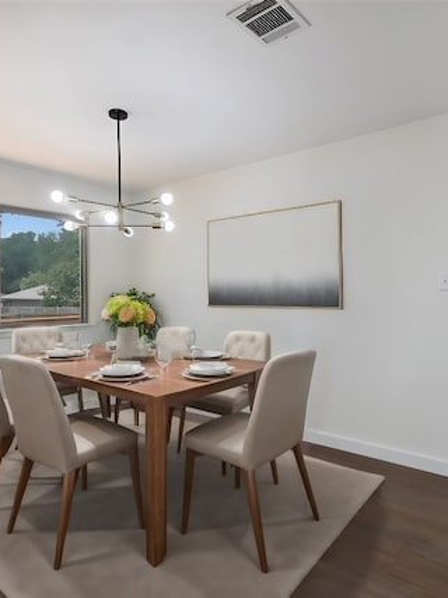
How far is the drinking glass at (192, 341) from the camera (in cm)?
282.8
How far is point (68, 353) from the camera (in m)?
2.74
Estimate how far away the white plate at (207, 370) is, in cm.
222.3
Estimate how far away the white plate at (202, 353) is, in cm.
279.3
